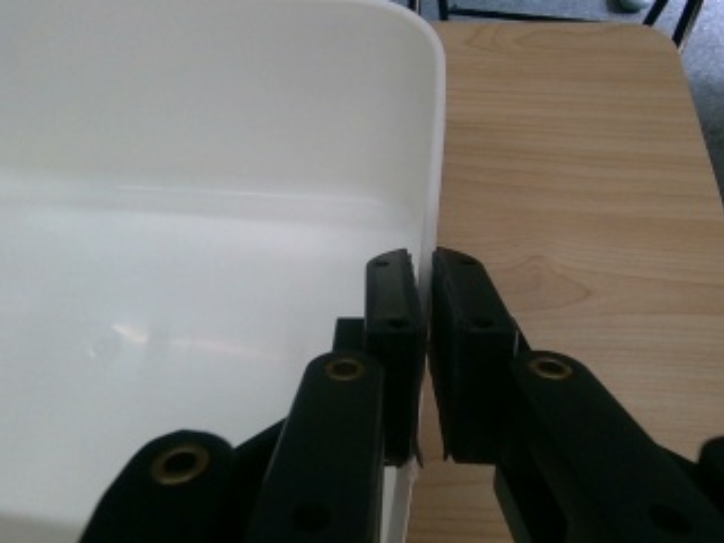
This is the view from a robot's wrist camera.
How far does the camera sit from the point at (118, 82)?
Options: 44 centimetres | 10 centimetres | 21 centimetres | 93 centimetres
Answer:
21 centimetres
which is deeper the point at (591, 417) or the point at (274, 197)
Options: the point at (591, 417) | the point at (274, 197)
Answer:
the point at (274, 197)
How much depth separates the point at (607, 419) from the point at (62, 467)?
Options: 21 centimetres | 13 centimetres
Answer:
13 centimetres
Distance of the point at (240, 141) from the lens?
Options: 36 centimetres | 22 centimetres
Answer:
22 centimetres
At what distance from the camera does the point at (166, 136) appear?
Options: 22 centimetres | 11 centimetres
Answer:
22 centimetres
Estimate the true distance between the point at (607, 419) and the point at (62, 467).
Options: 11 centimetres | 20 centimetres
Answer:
20 centimetres
